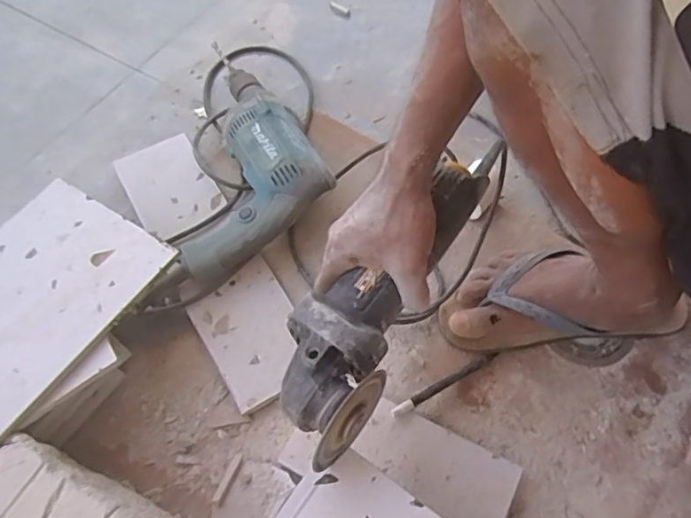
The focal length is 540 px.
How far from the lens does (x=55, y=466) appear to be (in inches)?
17.79

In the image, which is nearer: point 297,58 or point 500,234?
point 500,234

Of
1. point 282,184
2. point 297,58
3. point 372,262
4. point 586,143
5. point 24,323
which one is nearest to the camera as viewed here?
point 586,143

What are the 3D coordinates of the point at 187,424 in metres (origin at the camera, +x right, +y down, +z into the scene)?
(-0.157, 0.166, 0.549)

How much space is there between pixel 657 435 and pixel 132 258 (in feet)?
1.781

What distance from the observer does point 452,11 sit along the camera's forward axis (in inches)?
15.50

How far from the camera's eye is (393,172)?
16.13 inches

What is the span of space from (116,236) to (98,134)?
0.862ft

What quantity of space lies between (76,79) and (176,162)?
9.81 inches

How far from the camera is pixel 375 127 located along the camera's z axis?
73.9 centimetres

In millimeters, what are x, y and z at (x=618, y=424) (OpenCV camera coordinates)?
(270, 164, 520)

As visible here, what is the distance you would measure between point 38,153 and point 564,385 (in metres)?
0.732

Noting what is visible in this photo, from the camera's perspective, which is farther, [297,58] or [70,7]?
[70,7]

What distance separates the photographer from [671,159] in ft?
0.860

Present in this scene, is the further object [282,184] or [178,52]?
[178,52]

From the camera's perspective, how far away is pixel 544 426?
0.523 metres

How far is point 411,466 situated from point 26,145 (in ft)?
2.174

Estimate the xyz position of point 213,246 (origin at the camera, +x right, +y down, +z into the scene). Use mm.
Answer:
(-144, -14, 602)

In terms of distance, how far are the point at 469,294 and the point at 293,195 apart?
222mm

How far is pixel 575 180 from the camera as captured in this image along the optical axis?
30.5cm

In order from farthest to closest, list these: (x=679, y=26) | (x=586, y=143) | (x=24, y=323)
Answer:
(x=24, y=323) → (x=586, y=143) → (x=679, y=26)

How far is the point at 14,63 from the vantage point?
2.745 feet

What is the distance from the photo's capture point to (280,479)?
0.509 metres
